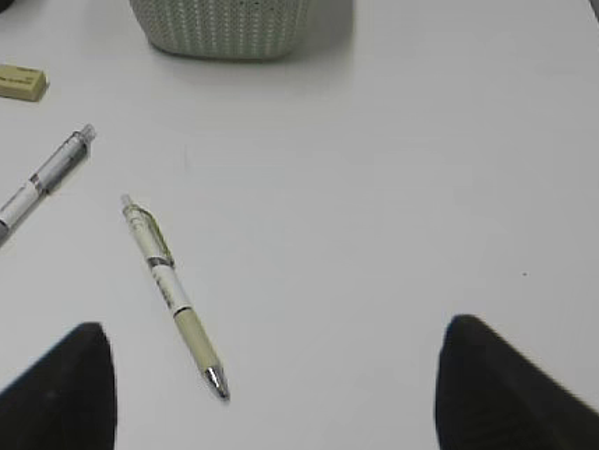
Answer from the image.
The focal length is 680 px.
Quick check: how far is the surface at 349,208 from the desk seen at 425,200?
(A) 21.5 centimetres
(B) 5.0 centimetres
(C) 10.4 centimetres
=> B
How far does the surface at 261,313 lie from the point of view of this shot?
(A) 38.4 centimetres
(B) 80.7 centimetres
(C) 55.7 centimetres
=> A
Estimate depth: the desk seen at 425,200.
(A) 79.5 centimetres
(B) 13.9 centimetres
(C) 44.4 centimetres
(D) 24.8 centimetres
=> C
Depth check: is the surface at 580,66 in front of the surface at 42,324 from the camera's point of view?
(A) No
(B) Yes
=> A
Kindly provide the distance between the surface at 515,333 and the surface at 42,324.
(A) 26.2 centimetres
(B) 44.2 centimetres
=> A
